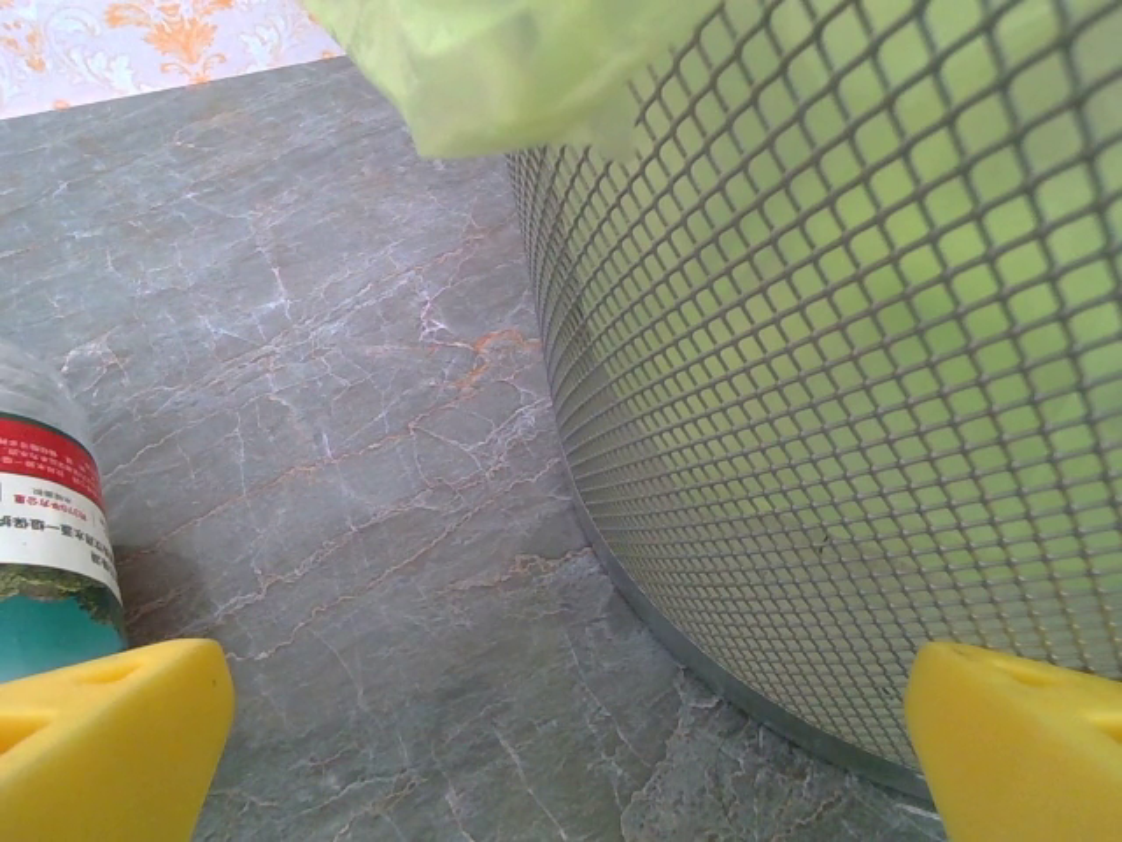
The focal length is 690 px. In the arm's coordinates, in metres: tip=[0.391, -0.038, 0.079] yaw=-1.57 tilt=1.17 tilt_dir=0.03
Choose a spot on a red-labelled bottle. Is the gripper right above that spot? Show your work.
Red-labelled bottle: pixel (44, 527)
Going straight down, the gripper lands at: (592, 788)
Gap right in the picture ≈ -0.108 m
Gap up in the picture ≈ 0.039 m
Picture right, in the arm's axes = (cos(yaw), sin(yaw)) = (cos(-1.57), sin(-1.57)) = (0.001, -1.000)
Picture up, in the arm's axes = (-sin(yaw), cos(yaw)) = (1.000, 0.001)
Move = gap right × picture right + gap up × picture up = -0.108 × (0.001, -1.000) + 0.039 × (1.000, 0.001) = (0.039, 0.108) m
Goal = tip + move = (0.391, -0.038) + (0.039, 0.108) = (0.430, 0.070) m
Distance to move = √(0.039² + 0.108²) = 0.115 m
Lined up (within 0.02 m)? 0.115 ≥ 0.02, so no
